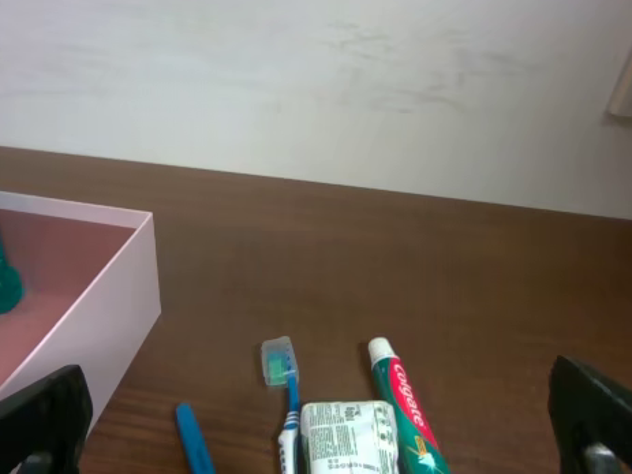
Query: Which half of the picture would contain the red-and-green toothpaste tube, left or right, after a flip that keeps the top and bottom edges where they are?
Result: left
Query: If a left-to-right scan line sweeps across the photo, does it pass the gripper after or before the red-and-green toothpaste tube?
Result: before
